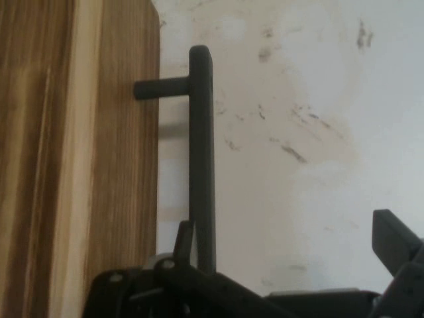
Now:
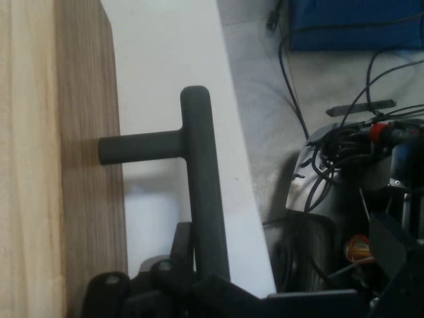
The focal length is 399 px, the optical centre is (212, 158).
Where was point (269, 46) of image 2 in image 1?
out of view
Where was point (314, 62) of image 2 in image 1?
out of view
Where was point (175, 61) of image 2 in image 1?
out of view
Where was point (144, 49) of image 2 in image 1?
out of view
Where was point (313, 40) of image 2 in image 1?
out of view
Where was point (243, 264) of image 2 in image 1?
out of view
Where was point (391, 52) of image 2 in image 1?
out of view
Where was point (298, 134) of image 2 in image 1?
out of view
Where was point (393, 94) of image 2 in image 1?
out of view
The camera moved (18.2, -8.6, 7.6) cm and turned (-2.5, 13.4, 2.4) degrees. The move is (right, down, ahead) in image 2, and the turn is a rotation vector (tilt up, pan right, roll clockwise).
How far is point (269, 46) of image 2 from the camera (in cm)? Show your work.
In image 1: out of view, so can't triangulate
Estimated depth ≈ 93.2 cm
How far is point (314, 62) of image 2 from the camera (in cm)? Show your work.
In image 1: out of view, so can't triangulate
Estimated depth ≈ 92.6 cm
